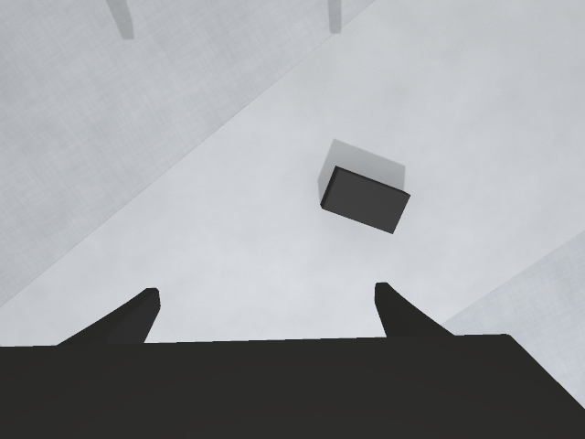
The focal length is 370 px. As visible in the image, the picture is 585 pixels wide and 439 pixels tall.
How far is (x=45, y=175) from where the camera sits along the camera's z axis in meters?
0.25

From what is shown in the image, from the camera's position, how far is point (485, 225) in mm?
264

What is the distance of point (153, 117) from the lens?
24.0cm

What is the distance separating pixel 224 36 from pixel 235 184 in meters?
0.09

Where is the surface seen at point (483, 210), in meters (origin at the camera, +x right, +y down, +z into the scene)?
(0.134, -0.006, 0.261)

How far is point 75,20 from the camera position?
22.4 cm

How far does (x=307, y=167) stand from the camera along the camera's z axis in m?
0.25

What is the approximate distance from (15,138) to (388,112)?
243mm

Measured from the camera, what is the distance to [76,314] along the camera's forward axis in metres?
0.27

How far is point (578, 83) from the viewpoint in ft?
0.79

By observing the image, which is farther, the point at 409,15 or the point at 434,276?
the point at 434,276

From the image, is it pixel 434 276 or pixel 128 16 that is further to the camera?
pixel 434 276

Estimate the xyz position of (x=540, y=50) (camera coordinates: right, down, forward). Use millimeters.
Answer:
(157, -107, 235)

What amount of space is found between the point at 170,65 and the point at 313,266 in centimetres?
16.4

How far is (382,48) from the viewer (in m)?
0.23

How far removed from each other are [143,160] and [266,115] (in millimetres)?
87

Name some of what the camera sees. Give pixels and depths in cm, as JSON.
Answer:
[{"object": "block", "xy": [364, 199], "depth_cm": 24.1}]
